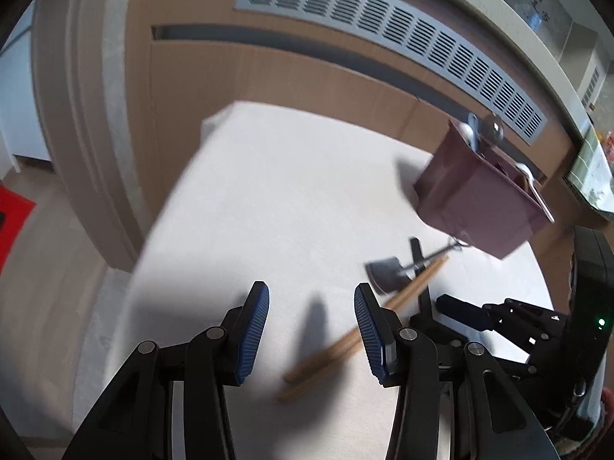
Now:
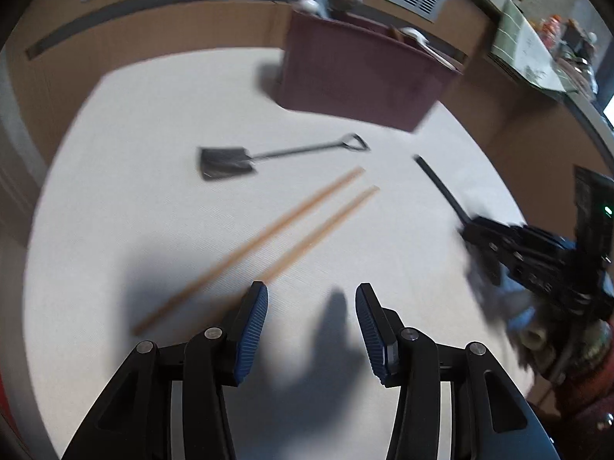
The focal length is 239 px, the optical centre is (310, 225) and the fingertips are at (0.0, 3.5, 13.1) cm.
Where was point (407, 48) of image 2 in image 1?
[528, 199]
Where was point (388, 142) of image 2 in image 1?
[486, 266]
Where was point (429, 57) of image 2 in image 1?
[538, 207]
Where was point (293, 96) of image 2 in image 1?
[433, 215]
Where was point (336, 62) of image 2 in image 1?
[478, 199]
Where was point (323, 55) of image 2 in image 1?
[472, 191]
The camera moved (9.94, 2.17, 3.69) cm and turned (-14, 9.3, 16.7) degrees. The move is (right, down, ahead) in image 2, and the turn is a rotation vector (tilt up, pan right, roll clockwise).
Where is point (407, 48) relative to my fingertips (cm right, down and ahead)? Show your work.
Match in image 1: (528, 199)
Lens distortion: too large to triangulate
Depth by eye ≈ 16.1 cm
Right of the camera ≈ 9.0 cm
Down from the camera ≈ -16.2 cm
From the fingertips = (right, down, depth) - fingertips = (9.0, -16.2, 16.1) - (0.0, 3.5, 13.1) = (9.0, -19.7, 3.0) cm
Between the fingers? no
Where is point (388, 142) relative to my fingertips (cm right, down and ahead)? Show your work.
Match in image 1: (486, 266)
Lens distortion: too large to triangulate
Depth by eye ≈ 23.7 cm
Right of the camera ≈ 8.4 cm
Down from the camera ≈ -8.9 cm
From the fingertips = (right, down, depth) - fingertips = (8.4, -8.9, 23.7) - (0.0, 3.5, 13.1) = (8.4, -12.4, 10.6) cm
Between the fingers? no
